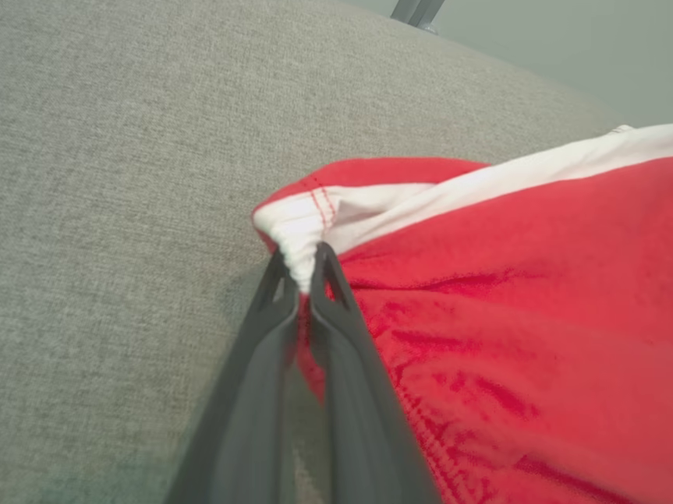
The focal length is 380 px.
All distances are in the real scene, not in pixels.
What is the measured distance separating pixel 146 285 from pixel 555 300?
0.16m

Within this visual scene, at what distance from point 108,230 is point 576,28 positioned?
0.74m

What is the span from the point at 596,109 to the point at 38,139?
39.0 centimetres

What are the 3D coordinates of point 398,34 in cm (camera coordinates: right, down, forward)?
(4.4, -15.3, 26.5)

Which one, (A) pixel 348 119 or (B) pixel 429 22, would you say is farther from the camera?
(B) pixel 429 22

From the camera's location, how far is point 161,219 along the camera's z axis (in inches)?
5.06

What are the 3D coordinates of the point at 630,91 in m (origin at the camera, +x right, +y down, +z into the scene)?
(0.524, -0.288, 0.709)

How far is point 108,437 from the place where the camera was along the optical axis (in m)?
0.10

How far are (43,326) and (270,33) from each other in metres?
0.19

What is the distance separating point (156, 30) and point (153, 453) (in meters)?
0.18

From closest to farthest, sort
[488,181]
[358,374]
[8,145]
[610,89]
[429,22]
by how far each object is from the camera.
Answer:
[358,374] < [8,145] < [488,181] < [429,22] < [610,89]

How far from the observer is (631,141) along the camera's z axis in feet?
0.70

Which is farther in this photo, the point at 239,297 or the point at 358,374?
the point at 239,297

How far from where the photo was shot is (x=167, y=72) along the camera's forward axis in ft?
0.53

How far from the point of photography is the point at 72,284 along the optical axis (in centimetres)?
10.8

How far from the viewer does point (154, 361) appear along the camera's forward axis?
0.11m

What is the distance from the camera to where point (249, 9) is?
21.2 cm

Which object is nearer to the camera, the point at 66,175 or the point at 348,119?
the point at 66,175

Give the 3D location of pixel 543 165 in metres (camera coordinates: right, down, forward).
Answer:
(0.098, -0.042, 0.191)

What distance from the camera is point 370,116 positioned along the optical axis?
0.649 ft

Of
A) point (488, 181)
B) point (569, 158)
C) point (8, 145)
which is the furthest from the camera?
point (569, 158)

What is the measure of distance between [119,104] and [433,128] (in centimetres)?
15.8

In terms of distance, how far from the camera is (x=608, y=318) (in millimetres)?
179
